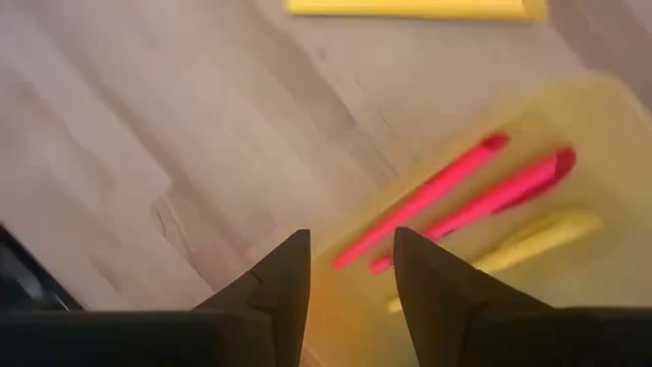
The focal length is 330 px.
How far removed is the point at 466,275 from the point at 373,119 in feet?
0.484

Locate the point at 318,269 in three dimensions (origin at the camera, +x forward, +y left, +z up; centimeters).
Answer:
(24.7, 0.3, -6.3)

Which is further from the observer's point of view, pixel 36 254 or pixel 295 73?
pixel 36 254

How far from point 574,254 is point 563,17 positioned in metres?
0.133

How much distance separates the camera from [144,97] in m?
0.244

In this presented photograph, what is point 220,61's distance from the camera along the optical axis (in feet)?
0.724

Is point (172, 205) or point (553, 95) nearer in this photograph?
point (553, 95)

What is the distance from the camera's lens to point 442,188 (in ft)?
0.658

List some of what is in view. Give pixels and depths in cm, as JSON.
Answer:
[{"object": "yellow marker", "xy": [530, 240], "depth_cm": 19.7}]

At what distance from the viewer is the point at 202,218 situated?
26.2 centimetres

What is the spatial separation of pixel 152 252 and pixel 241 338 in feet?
0.943

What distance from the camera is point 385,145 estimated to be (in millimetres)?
209

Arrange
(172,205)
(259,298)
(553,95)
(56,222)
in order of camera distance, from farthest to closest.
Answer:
(56,222) → (172,205) → (553,95) → (259,298)

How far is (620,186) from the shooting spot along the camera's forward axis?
0.182 meters

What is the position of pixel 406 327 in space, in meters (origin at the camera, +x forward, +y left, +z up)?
(0.240, -0.061, -0.103)

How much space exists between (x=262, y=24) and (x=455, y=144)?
0.461 ft

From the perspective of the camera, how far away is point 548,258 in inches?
7.95

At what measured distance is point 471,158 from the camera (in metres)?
0.191
